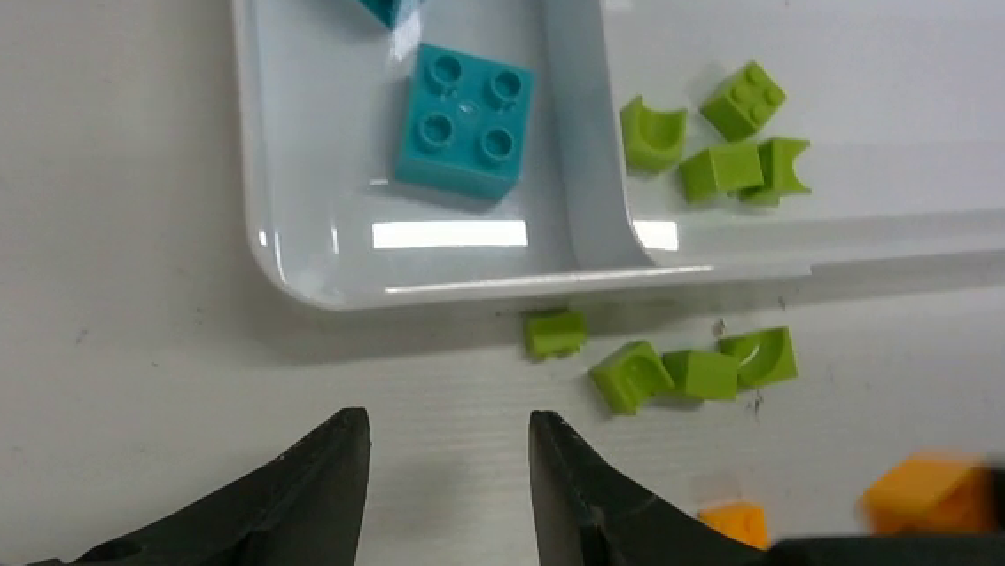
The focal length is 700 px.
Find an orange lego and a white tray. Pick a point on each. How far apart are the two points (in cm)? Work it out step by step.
Orange lego: pixel (741, 520), depth ≈ 20.4 cm
White tray: pixel (899, 27), depth ≈ 23.3 cm
Difference in the image plane ≈ 17.2 cm
Depth difference = 23.3 - 20.4 = 2.9 cm
Total distance = sqrt(difference in the image plane^2 + depth difference^2) = sqrt(17.2^2 + 2.9^2) = 17.4 cm
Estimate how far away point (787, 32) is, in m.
0.222
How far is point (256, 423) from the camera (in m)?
0.183
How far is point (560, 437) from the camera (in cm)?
12.3
